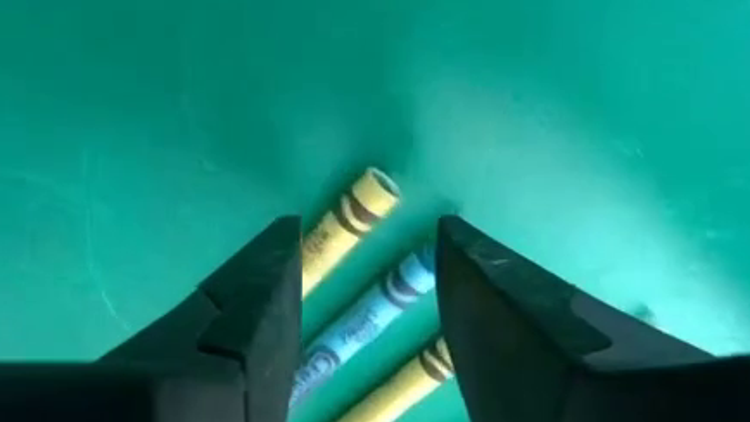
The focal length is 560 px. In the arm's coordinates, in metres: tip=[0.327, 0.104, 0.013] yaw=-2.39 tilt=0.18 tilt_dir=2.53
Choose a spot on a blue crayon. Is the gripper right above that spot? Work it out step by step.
Blue crayon: pixel (372, 315)
Where the gripper would land: (376, 215)
Error right in the picture ≈ 0.000 m
Error up in the picture ≈ -0.028 m
Picture right, in the arm's axes = (cos(yaw), sin(yaw)) = (cos(-2.39), sin(-2.39)) = (-0.731, -0.683)
Picture up, in the arm's axes = (-sin(yaw), cos(yaw)) = (0.683, -0.731)
Move = error right · picture right + error up · picture up = 0.000 · (-0.731, -0.683) + (-0.028) · (0.683, -0.731) = (-0.019, 0.020) m
Goal = tip + move = (0.327, 0.104) + (-0.019, 0.020) = (0.308, 0.124) m
Distance to move = √((-0.019)² + 0.020²) = 0.028 m
Lined up (within 0.02 m)? 0.028 ≥ 0.02, so no
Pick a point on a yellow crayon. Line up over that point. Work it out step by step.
Yellow crayon: pixel (348, 223)
Where the gripper would land: (376, 215)
Error right in the picture ≈ -0.006 m
Error up in the picture ≈ -0.002 m
Picture right, in the arm's axes = (cos(yaw), sin(yaw)) = (cos(-2.39), sin(-2.39)) = (-0.731, -0.683)
Picture up, in the arm's axes = (-sin(yaw), cos(yaw)) = (0.683, -0.731)
Move = error right · picture right + error up · picture up = -0.006 · (-0.731, -0.683) + (-0.002) · (0.683, -0.731) = (0.003, 0.006) m
Goal = tip + move = (0.327, 0.104) + (0.003, 0.006) = (0.330, 0.110) m
Distance to move = √(0.003² + 0.006²) = 0.007 m
Lined up to begin with (within 0.02 m)? 0.007 < 0.02, so yes
